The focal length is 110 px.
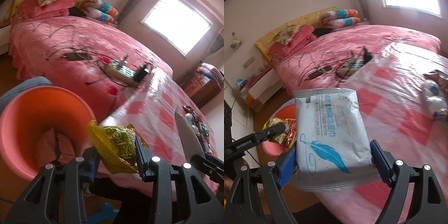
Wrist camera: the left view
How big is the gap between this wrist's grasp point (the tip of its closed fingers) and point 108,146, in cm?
4.2

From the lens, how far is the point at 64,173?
0.064 meters

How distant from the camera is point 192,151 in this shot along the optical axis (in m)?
0.112

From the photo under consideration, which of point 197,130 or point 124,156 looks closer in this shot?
point 124,156

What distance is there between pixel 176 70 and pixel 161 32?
1089 mm

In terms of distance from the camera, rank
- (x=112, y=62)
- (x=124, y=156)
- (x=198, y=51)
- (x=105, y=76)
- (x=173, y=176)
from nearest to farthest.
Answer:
(x=173, y=176) → (x=124, y=156) → (x=105, y=76) → (x=112, y=62) → (x=198, y=51)

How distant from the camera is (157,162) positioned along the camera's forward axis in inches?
2.73

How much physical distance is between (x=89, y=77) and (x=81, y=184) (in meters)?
0.340

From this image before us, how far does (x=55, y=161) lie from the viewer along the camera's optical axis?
0.255m

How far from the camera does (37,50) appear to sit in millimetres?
361

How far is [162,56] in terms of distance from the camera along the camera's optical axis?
217.1cm

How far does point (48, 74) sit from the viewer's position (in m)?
0.342

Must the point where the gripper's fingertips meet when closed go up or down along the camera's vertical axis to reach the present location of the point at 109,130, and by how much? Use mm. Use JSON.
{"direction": "up", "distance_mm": 19}

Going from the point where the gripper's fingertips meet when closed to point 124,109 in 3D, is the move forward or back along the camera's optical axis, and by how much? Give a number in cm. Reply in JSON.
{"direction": "forward", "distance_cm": 11.7}

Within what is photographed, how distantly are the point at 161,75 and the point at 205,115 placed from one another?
141.6 centimetres

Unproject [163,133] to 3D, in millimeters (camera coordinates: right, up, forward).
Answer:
(113, -48, 208)

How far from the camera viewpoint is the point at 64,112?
0.278m

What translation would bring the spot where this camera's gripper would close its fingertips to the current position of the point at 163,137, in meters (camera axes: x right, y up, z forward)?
(0.102, -0.019, 0.070)

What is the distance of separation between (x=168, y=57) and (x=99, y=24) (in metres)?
1.853

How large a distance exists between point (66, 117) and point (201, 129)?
0.485 m

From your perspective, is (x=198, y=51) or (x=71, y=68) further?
(x=198, y=51)

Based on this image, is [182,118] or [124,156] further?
[182,118]

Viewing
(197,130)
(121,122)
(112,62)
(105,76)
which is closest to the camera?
(121,122)

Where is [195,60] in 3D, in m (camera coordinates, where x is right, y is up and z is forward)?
(2.009, 1.277, 1.734)

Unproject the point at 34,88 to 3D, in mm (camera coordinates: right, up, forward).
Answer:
(-183, 54, 196)

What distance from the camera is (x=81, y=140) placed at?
29.0 cm

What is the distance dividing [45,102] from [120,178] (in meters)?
0.249
